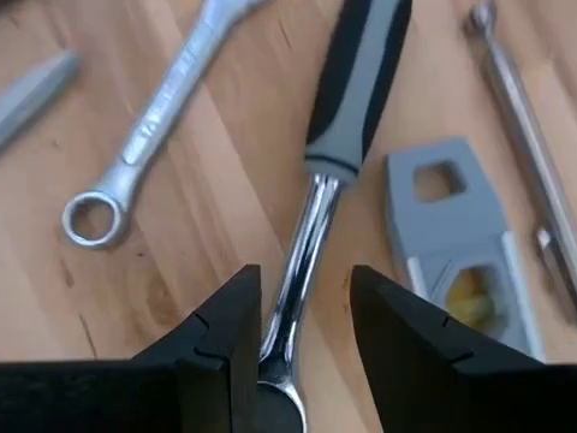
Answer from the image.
Seen from the camera, the spot at pixel (445, 219) lies at a depth of 13.8 cm.
Along the camera's viewing axis, the spot at pixel (529, 114) is 15.4 cm out.
The spot at pixel (405, 148) sits 15.2 cm from the camera.
The estimated depth of the spot at pixel (257, 55) from the camera is 14.9 cm.
From the lens, the spot at pixel (52, 92) is about 13.8 cm away.
In camera coordinates, the spot at pixel (168, 325) has a depth of 13.9 cm.
The spot at pixel (243, 248) lies at roughly 14.3 cm from the camera.
